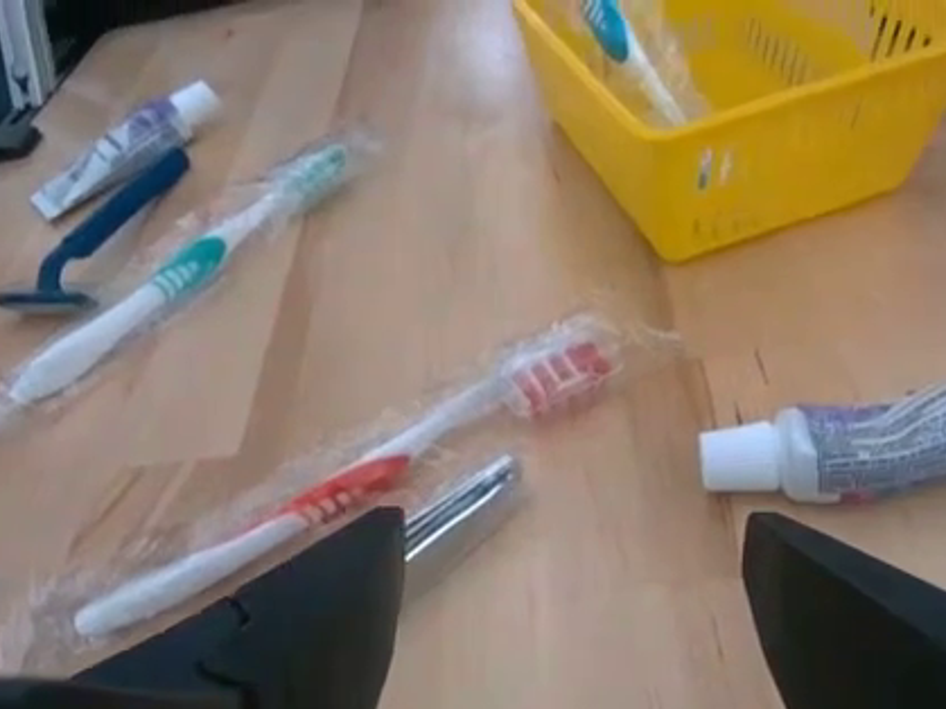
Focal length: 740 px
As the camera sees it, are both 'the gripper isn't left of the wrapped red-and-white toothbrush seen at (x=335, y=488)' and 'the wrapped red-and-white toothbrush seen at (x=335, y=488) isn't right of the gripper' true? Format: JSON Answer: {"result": "yes"}
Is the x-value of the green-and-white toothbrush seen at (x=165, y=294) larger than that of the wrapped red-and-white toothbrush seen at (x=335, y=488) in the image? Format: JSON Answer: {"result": "no"}
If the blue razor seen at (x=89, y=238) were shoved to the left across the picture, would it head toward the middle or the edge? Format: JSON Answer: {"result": "the edge"}
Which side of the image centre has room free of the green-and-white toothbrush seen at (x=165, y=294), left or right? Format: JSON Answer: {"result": "right"}
